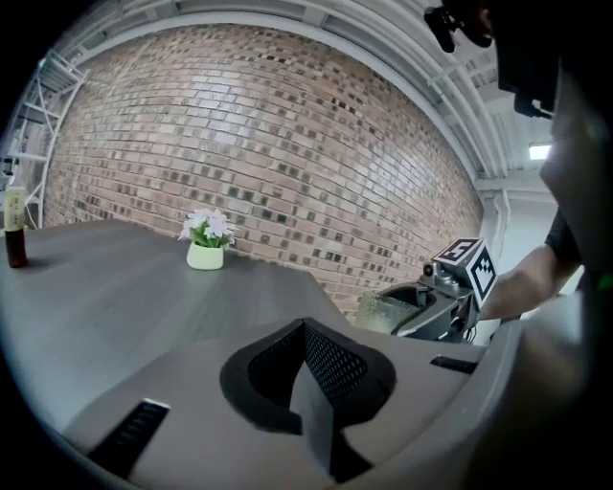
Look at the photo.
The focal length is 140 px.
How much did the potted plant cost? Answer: The photo doesn't show what the potted plant cost, so I can't tell.
Range to the point at <351, 310>? Measure in mm. No need to be exact. Return JSON. Answer: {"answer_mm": 966}
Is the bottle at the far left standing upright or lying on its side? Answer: It is standing upright.
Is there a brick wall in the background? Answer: Yes, a brick wall fills much of the background.
